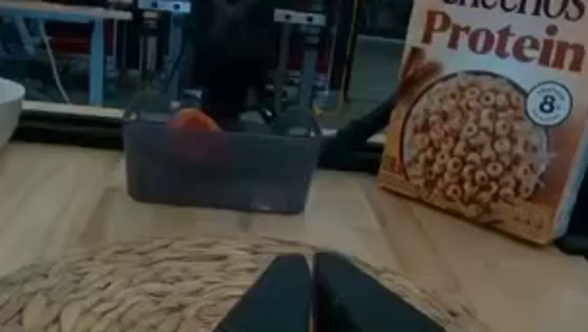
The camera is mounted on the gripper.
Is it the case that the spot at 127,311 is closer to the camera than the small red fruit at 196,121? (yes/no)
Yes.

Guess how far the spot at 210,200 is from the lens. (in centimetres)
62.5 centimetres, roughly.

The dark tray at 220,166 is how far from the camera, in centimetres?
It's about 61.5 centimetres away.

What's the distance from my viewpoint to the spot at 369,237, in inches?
Its depth is about 24.1 inches.

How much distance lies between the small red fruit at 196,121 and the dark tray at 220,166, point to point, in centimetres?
I get 5.7 centimetres.

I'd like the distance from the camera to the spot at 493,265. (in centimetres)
Looks like 58.7 centimetres.

